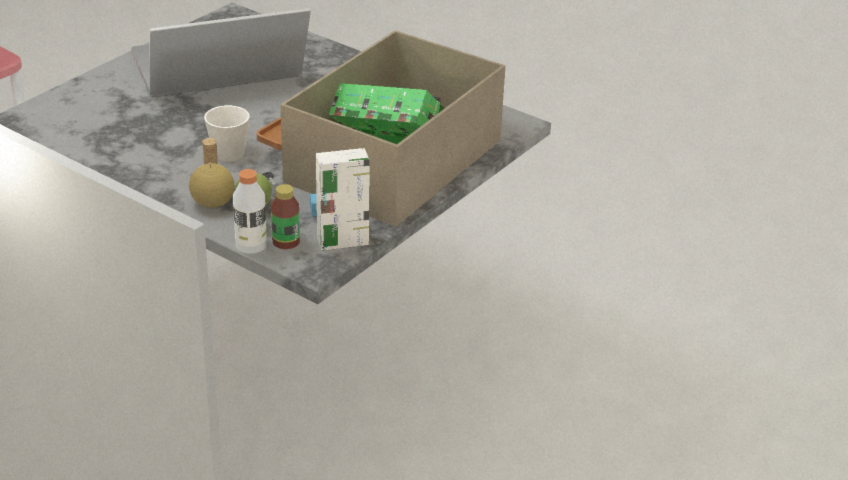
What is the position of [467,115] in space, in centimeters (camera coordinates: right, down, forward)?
(8.3, -23.7, 266.1)

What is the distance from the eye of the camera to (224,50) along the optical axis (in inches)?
113.18

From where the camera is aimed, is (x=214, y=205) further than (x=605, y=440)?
No

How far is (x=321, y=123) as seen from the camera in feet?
8.34

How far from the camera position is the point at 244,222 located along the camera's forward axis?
2.44 metres

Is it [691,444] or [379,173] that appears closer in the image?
[379,173]

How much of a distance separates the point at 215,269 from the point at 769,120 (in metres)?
1.84

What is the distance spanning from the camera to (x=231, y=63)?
2917 mm

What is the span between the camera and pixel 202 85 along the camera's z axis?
294.9 cm

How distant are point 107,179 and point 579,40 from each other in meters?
2.92

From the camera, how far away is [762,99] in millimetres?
4501

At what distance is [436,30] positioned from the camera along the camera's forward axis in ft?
15.88

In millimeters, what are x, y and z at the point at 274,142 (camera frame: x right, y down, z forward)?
(-296, -193, 2768)

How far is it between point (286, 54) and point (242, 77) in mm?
108

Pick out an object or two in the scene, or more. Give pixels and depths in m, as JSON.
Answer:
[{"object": "laptop", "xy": [223, 52], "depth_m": 2.879}]

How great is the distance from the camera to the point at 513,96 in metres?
4.47

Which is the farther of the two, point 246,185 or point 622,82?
point 622,82

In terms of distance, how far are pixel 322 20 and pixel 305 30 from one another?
6.580 ft
